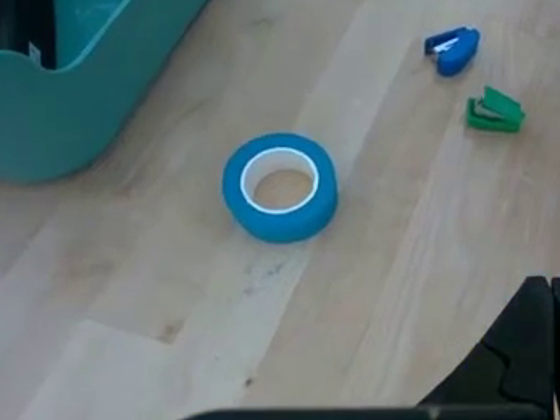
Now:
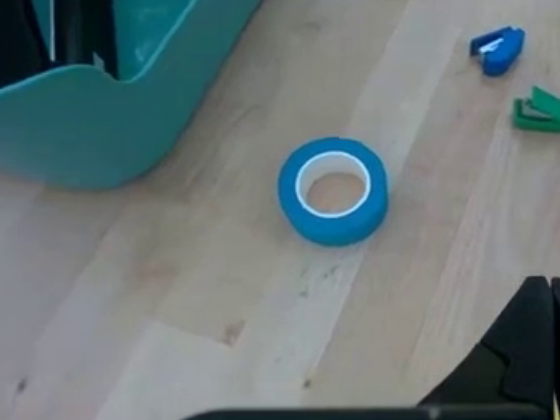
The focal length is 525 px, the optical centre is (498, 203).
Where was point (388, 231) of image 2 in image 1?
[336, 229]
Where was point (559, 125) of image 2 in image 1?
[511, 125]
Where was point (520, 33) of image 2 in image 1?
[475, 33]
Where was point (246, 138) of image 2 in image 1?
[191, 133]
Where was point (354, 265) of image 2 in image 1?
[301, 262]
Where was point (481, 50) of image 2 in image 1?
[436, 50]
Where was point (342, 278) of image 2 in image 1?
[288, 275]
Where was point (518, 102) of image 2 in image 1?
[471, 102]
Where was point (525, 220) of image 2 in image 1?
[475, 219]
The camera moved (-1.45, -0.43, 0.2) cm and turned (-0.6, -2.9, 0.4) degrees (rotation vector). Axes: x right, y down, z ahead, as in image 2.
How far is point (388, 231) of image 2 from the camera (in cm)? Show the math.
In image 1: (336, 229)
Lens distortion: small
Corrected for the turn = (336, 229) rotated by (0.6, 2.9, -0.4) degrees = (365, 224)
Disparity in x = 365 - 388 = -23 px
Pixels from centre = 365 - 498 = -133 px
Depth = (focal length * move right - pixels from centre * move ahead) / disparity = (525 * (-1.45) - (-133) * 0.2) / (-23) = (-761.25 - (-26.6)) / (-23) = -734.65 / (-23) = 31.9 cm
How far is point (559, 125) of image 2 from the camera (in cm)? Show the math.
In image 1: (511, 125)
Lens distortion: small
Corrected for the turn = (511, 125) rotated by (0.6, 2.9, -0.4) degrees = (537, 119)
Disparity in x = 537 - 559 = -22 px
Pixels from centre = 537 - 498 = 39 px
Depth = (focal length * move right - pixels from centre * move ahead) / disparity = (525 * (-1.45) - 39 * 0.2) / (-22) = (-761.25 - 7.8) / (-22) = -769.05 / (-22) = 35.0 cm
